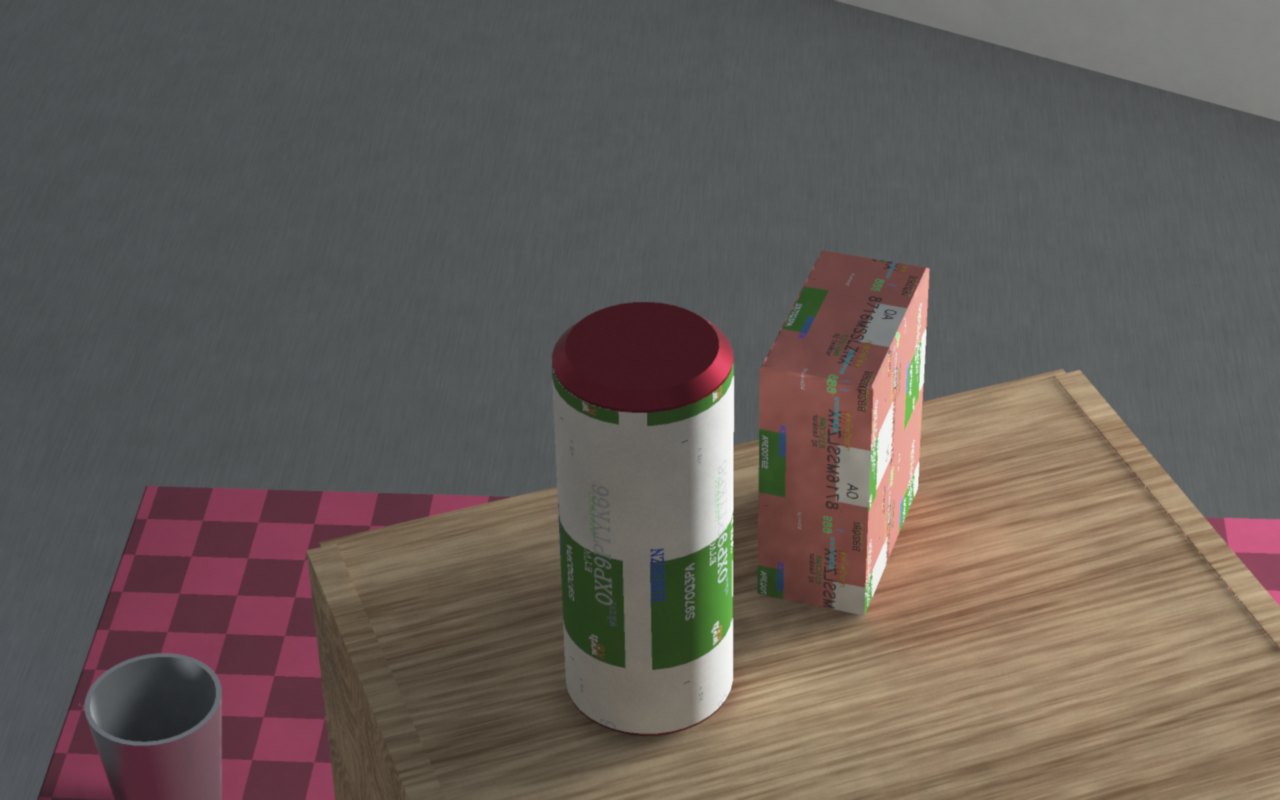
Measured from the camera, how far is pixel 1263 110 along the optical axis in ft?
13.01

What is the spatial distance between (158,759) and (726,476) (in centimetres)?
76.9

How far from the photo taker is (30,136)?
3.99m

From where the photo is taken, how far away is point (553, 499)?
3.149 ft

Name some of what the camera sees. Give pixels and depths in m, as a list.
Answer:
- box [840,430]: 0.865 m

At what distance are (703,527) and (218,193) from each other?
311.3cm

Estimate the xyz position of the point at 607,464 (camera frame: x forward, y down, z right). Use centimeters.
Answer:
(79.7, 1.9, -0.9)

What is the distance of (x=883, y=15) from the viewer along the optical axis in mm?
4236

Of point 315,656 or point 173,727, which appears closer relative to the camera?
point 173,727

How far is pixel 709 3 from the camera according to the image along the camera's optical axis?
4.28 metres

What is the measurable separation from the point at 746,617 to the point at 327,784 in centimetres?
76.2

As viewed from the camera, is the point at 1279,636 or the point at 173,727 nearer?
the point at 1279,636

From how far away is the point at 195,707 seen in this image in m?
1.57

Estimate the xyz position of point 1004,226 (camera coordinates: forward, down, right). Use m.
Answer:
(3.747, -0.236, 0.496)

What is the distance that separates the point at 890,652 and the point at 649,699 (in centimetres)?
9.1

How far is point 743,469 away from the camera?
3.188 feet

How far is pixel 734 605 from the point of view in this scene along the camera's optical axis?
91.3 centimetres

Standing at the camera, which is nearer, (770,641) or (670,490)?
(670,490)
